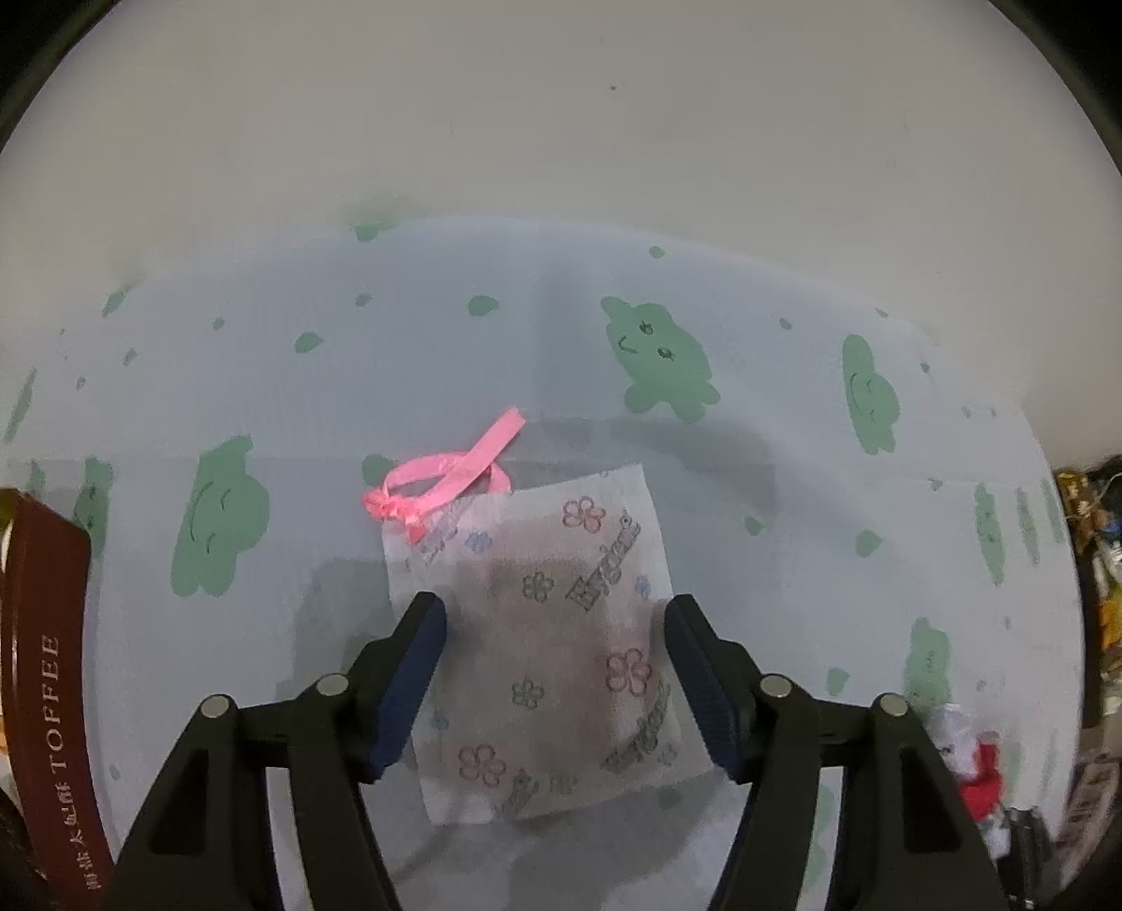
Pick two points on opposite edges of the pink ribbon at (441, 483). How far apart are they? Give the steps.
True size ≈ 4.8 cm
Opposite edges: (378, 520), (505, 448)
Apparent size = √((505 - 378)² + (520 - 448)²) = 146 px
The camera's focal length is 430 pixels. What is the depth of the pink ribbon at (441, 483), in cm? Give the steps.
Depth = focal length × true size / apparent size = 430 × 4.8 / 146 = 14.1 cm
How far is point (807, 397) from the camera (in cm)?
17.2
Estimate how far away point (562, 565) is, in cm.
12.4
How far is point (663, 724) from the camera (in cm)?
10.5
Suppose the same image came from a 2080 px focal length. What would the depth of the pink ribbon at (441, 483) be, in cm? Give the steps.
Depth = focal length × true size / apparent size = 2080 × 4.8 / 146 = 68.4 cm
